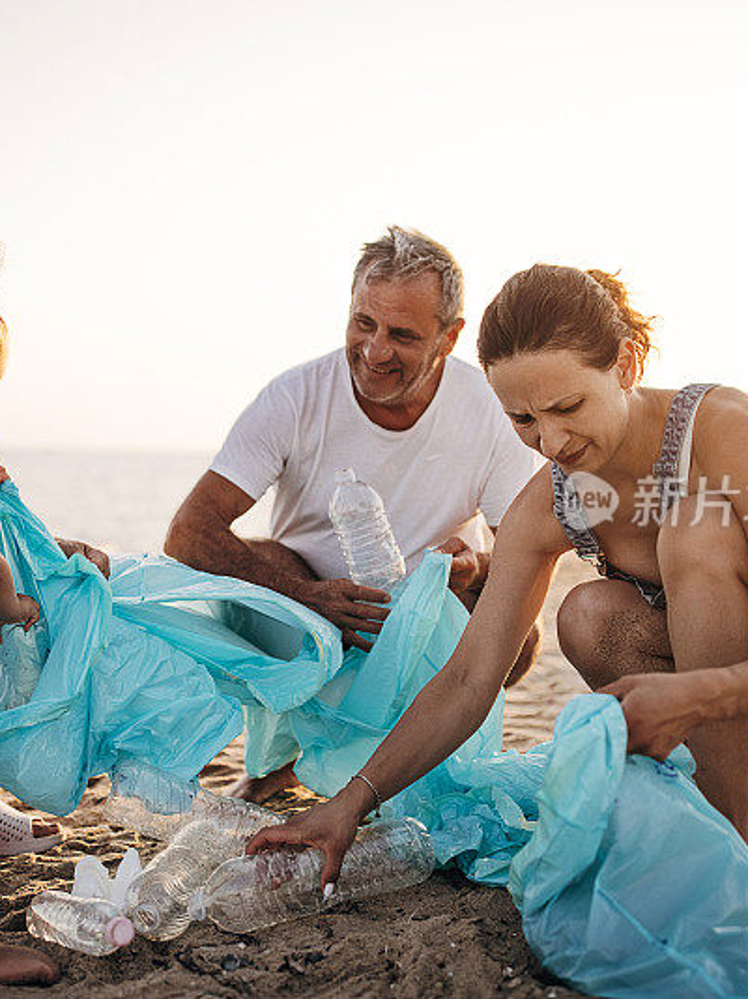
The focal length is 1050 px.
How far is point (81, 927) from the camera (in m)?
2.257
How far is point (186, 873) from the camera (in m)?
2.521
